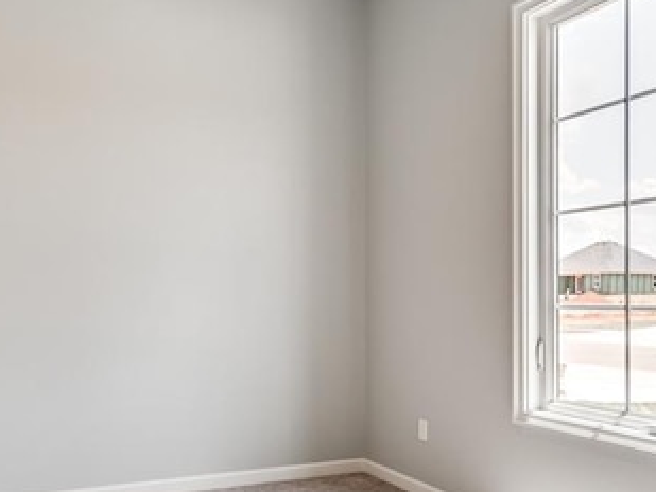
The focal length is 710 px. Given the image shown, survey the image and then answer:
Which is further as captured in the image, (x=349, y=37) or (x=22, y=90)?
(x=349, y=37)

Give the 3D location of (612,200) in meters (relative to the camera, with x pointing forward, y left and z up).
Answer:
(3.12, -1.17, 0.18)

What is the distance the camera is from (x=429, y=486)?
3948 millimetres

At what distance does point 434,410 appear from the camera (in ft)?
13.1

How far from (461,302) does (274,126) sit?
159cm

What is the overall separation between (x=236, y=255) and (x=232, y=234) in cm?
13

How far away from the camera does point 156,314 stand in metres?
3.99

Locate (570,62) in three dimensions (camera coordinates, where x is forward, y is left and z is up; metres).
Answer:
(3.41, -1.08, 0.82)

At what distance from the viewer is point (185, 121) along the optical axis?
13.6 ft

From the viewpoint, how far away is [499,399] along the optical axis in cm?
351

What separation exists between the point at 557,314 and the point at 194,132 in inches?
87.9

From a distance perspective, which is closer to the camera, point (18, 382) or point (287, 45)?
point (18, 382)

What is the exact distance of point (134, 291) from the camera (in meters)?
3.93

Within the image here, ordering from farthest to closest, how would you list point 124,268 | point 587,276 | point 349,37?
point 349,37, point 124,268, point 587,276

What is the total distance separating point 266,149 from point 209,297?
988 mm

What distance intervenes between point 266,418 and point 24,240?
69.5 inches

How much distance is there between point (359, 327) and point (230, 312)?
904 millimetres

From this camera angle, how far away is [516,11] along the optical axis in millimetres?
3497

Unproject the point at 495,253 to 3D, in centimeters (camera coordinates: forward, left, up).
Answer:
(361, -81, -5)

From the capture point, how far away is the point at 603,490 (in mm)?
2928

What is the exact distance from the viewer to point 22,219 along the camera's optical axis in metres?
3.64

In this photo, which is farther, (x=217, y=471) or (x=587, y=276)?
(x=217, y=471)

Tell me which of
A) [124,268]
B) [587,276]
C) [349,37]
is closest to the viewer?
[587,276]
